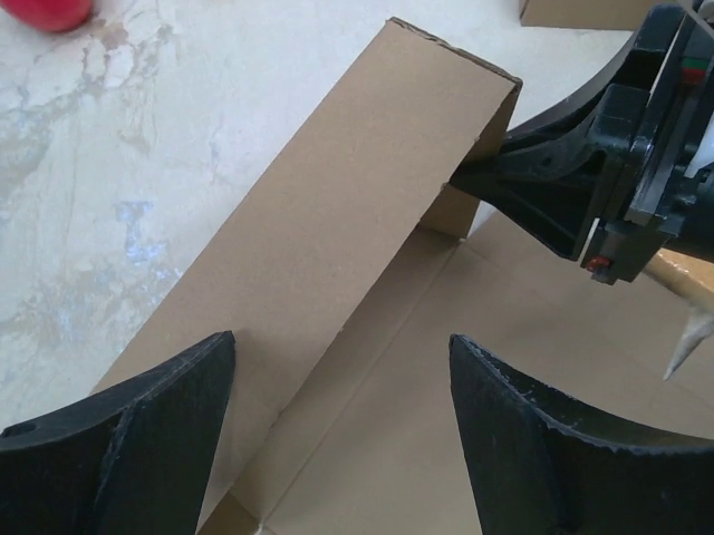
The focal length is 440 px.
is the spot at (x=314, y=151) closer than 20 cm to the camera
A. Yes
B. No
A
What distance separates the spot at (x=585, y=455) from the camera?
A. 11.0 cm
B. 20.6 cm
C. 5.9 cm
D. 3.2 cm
C
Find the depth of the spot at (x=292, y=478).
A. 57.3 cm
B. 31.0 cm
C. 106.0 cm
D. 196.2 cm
B
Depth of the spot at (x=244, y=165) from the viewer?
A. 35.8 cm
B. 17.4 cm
A
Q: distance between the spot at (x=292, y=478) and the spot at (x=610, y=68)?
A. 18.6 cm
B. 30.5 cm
B
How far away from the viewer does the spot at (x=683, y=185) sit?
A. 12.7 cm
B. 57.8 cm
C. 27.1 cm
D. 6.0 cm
A
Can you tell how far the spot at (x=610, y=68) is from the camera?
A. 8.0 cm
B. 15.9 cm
B
